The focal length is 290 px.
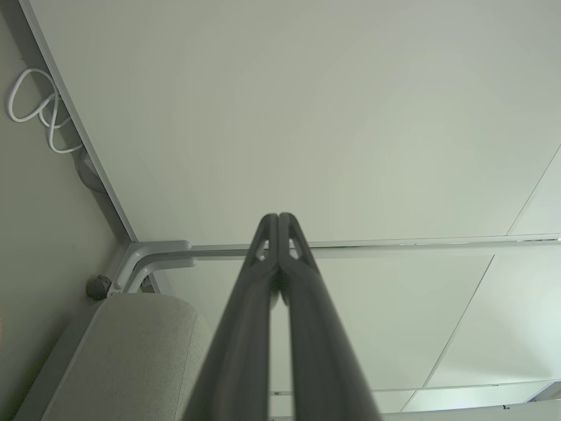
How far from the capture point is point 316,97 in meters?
0.619

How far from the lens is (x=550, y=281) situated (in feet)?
3.250

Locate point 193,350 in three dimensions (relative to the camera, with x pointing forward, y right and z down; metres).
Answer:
(0.613, -0.184, 0.297)

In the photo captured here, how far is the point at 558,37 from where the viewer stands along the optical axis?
20.88 inches

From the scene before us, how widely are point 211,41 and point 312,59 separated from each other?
20.4 centimetres

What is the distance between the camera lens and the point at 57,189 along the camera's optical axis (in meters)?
0.681

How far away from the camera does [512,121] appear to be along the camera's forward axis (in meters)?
0.647

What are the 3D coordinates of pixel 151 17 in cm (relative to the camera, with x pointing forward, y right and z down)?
(52.3, -24.5, -36.5)

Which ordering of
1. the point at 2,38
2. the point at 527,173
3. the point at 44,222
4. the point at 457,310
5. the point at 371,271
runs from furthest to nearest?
1. the point at 457,310
2. the point at 371,271
3. the point at 527,173
4. the point at 44,222
5. the point at 2,38

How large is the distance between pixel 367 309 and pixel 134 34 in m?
1.118

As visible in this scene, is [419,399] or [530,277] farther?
[419,399]

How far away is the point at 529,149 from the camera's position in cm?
69.1

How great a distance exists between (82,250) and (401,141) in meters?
0.870

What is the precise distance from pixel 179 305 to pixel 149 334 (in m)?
0.095

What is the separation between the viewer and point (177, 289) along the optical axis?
3.504 ft

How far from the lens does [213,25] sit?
1.744 ft

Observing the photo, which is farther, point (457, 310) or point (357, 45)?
point (457, 310)

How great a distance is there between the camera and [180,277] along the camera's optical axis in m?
1.026

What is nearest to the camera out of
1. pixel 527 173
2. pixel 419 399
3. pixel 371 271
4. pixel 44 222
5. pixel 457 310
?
pixel 44 222

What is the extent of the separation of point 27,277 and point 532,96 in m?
1.174

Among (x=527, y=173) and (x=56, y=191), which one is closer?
(x=56, y=191)

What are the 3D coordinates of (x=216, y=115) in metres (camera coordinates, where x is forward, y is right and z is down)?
(0.646, -0.145, -0.217)

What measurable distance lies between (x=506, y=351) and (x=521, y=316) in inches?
12.61
